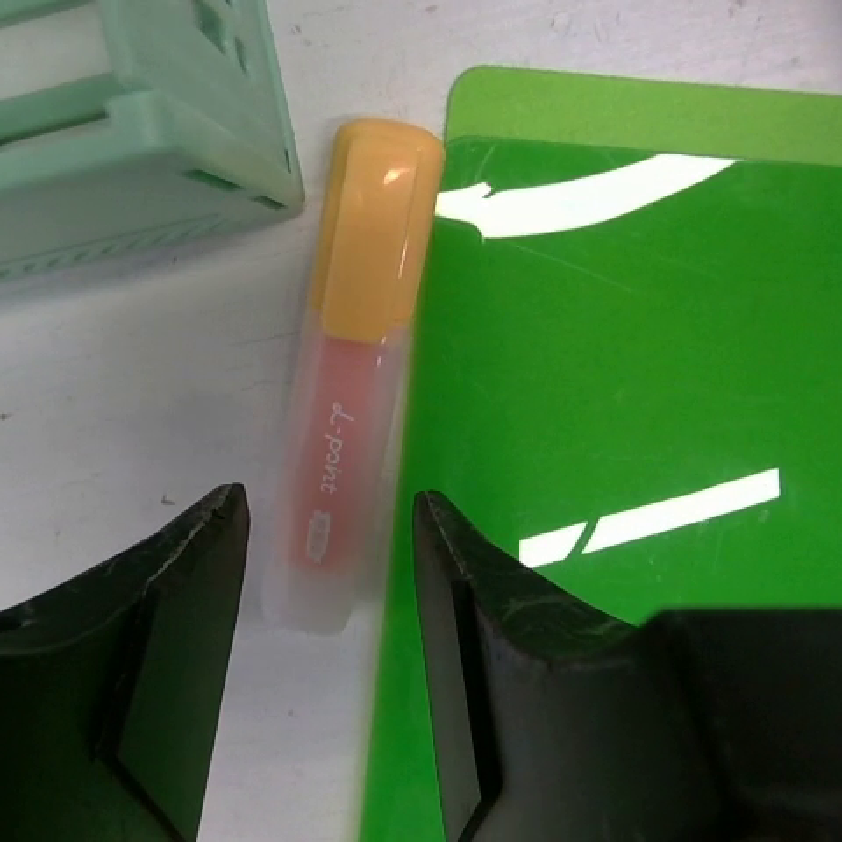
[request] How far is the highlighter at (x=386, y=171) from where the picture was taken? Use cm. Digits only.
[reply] 13.8
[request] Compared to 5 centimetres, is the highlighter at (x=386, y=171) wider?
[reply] no
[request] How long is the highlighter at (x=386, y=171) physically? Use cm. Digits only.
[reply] 12.0
